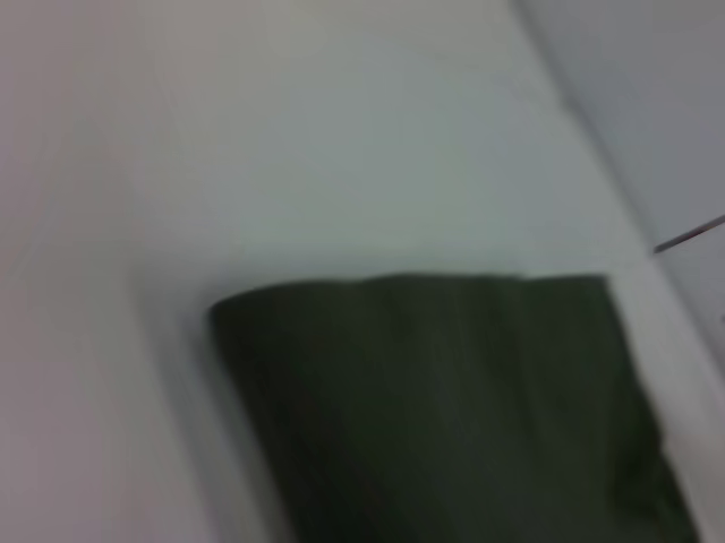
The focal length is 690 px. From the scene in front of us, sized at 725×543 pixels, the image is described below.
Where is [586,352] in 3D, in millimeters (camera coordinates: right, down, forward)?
(144, 48, 431)

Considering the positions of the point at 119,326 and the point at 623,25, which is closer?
the point at 119,326

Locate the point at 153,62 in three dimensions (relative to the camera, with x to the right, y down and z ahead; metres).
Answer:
(-0.079, -0.084, 0.275)

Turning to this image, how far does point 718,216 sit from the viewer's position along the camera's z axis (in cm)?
68.3

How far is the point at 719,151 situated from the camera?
0.679 meters

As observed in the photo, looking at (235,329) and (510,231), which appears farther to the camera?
(510,231)

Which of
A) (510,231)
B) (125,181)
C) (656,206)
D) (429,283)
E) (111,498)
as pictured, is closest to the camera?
(111,498)

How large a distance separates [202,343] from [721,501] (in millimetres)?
435

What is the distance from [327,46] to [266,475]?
0.822 ft

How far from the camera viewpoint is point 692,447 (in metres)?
0.506

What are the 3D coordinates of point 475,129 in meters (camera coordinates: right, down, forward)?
(0.085, -0.103, 0.487)

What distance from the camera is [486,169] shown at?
1.535ft

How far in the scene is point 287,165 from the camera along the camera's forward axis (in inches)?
12.08

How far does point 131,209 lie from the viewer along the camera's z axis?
232 millimetres

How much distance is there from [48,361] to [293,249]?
4.60 inches

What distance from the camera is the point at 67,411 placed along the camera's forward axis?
0.186 m

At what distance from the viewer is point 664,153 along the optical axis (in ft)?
2.335

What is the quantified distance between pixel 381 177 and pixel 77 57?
0.532 feet

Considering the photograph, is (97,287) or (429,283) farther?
(429,283)

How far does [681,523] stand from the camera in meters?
0.431

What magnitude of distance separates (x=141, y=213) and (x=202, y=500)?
0.096 meters

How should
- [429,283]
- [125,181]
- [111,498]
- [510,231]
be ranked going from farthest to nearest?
1. [510,231]
2. [429,283]
3. [125,181]
4. [111,498]

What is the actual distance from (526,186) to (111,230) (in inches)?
13.89
